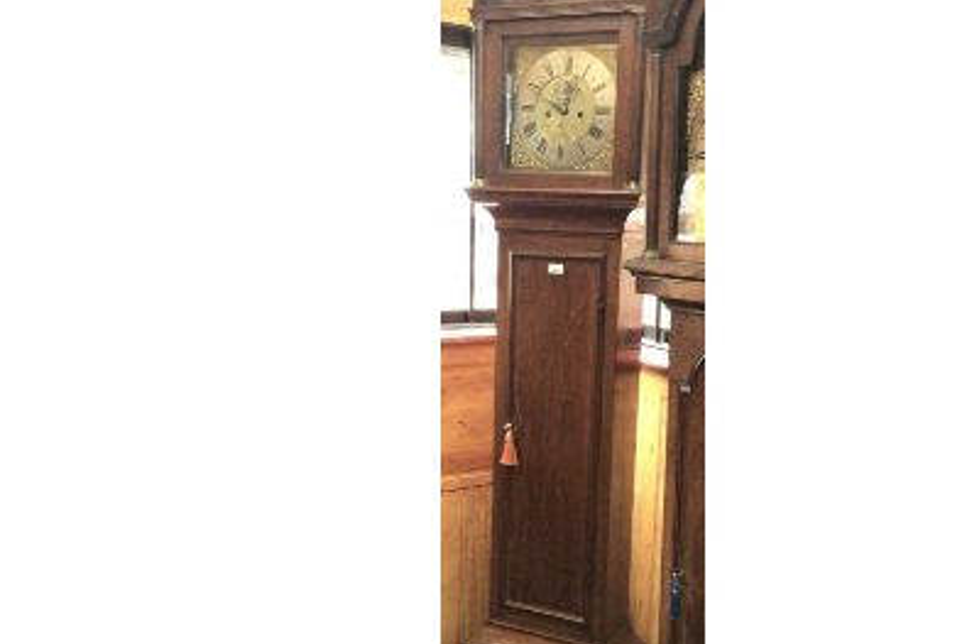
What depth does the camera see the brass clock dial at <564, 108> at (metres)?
About 3.390 m.
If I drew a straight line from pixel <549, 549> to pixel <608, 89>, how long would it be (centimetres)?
They're about 117.0 cm apart.
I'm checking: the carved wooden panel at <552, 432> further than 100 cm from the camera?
yes
